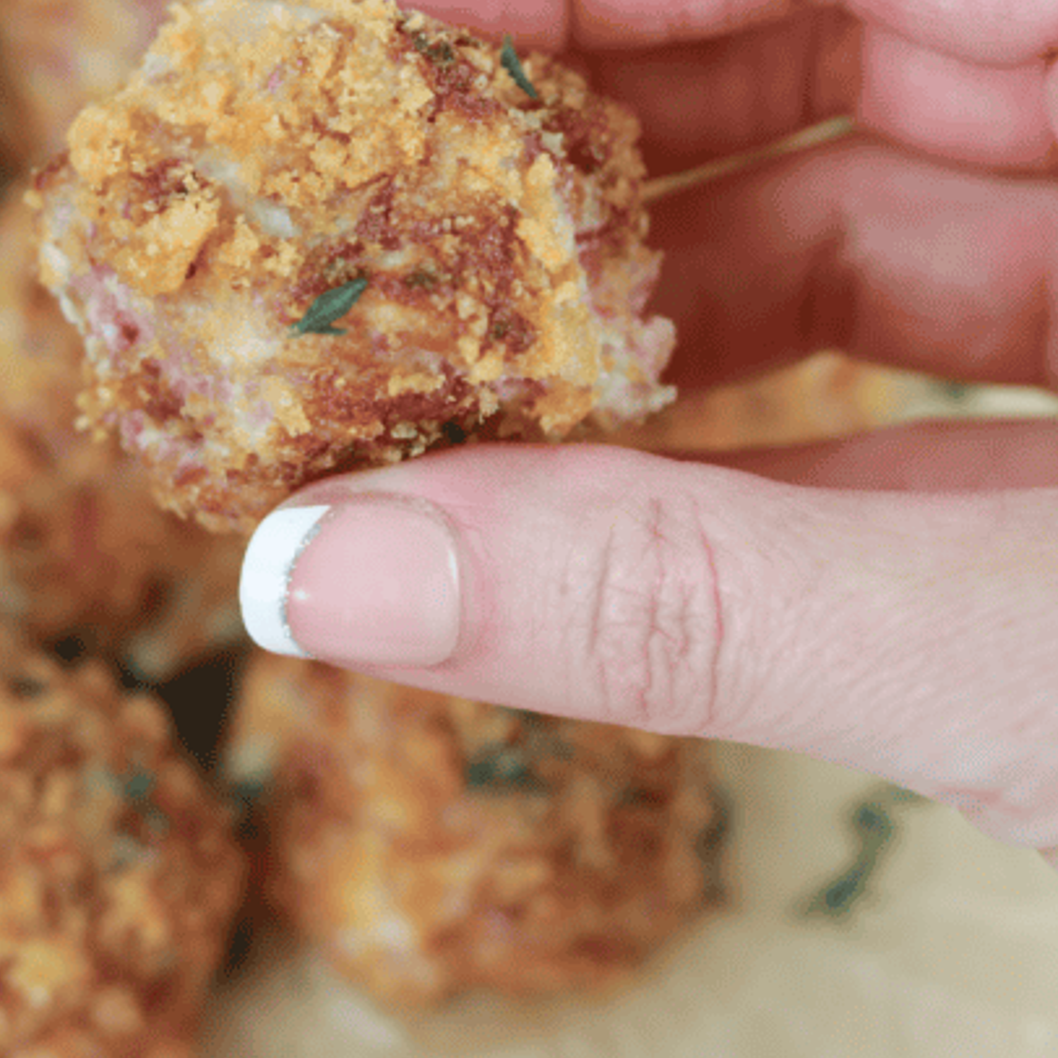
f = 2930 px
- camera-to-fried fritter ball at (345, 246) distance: 0.20 metres.
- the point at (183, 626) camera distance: 0.29 metres.
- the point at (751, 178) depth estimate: 0.27 metres.
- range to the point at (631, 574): 0.20 metres.
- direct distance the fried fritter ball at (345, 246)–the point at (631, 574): 0.03 metres.
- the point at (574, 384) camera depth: 0.20 metres.
